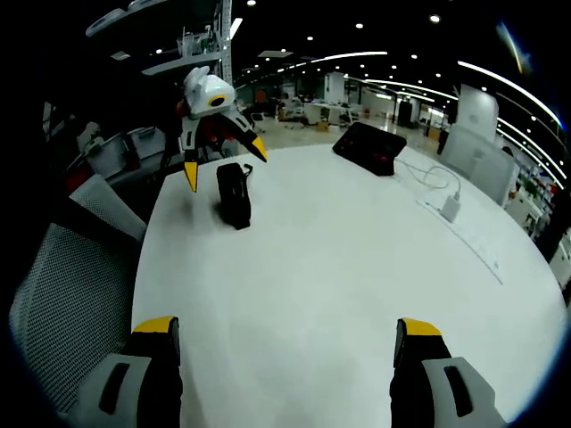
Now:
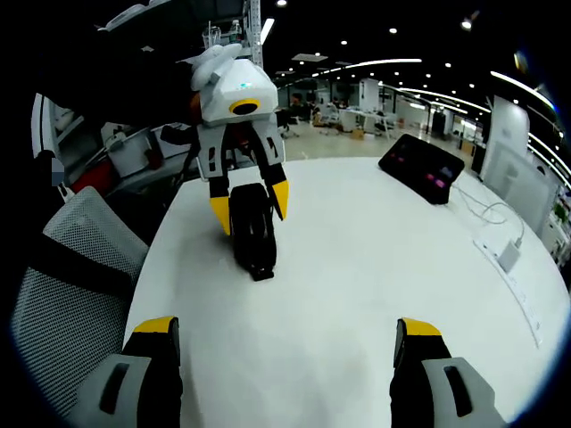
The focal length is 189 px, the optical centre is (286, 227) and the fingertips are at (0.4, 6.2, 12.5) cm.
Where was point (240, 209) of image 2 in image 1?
[223, 178]
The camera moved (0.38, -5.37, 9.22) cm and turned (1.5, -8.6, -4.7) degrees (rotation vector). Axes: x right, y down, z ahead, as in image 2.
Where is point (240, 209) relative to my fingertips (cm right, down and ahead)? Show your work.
In image 1: (223, 178)
Lens distortion: too large to triangulate
Depth ≈ 21.1 cm
Right of the camera ≈ -5.3 cm
Down from the camera ≈ -2.0 cm
Offset = (right, down, depth) − fingertips = (-5.3, -2.0, 21.1) − (0.4, 6.2, 12.5) = (-5.7, -8.2, 8.6) cm
Between the fingers? no
